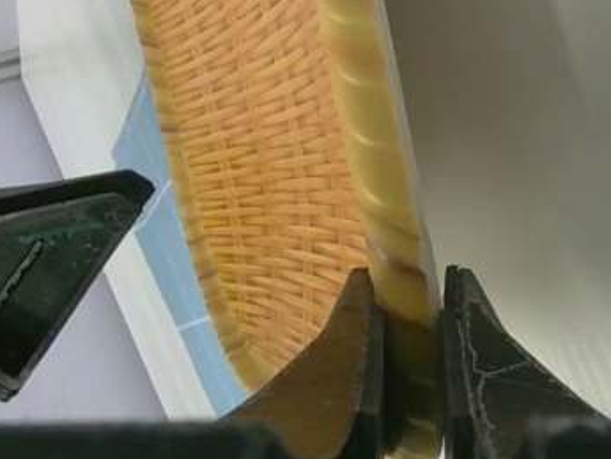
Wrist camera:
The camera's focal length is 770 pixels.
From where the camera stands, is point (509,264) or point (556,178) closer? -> Point (556,178)
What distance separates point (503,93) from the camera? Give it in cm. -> 15.5 cm
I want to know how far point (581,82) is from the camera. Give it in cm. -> 13.3 cm
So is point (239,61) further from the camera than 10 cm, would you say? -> Yes
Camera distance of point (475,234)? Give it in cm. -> 18.5 cm
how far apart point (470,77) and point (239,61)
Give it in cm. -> 8.2 cm
